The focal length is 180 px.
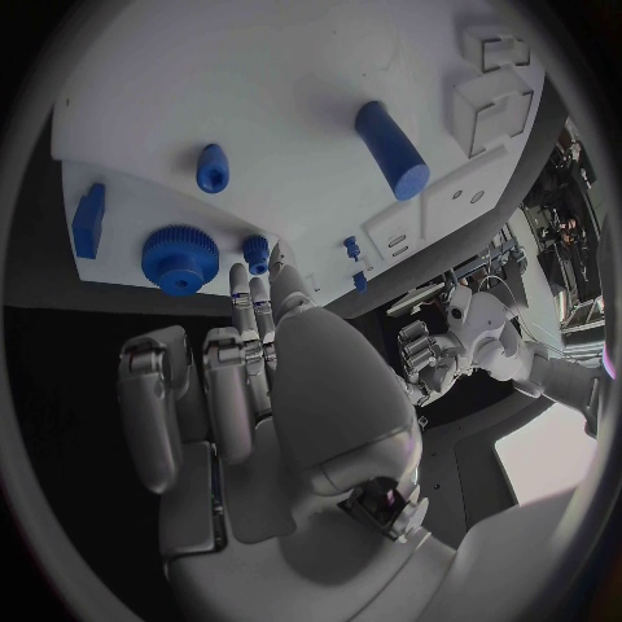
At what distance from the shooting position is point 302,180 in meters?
0.09

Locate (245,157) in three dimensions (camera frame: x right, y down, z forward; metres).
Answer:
(-0.028, -0.057, 0.065)

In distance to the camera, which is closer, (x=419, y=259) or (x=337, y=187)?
(x=337, y=187)

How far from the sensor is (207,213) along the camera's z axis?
94 mm

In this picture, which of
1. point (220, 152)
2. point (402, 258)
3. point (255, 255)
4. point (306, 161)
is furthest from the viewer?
point (402, 258)

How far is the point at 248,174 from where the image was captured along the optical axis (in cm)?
7.3

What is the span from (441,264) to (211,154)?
0.57 meters

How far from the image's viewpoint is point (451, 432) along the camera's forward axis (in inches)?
77.40

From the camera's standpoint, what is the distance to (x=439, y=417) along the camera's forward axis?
7.575ft

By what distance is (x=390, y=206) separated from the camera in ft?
0.47

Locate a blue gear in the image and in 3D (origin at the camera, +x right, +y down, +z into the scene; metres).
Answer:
[179, 258], at (-0.087, -0.029, 0.098)

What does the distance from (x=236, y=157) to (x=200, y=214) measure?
46 mm

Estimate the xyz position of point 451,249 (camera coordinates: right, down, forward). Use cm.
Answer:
(35.3, -12.2, 32.6)

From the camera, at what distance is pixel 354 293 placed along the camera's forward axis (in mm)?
395

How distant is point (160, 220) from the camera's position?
8.0cm

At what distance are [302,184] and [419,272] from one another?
1.484 ft

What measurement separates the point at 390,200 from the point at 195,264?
16.8cm

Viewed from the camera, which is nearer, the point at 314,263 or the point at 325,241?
the point at 325,241
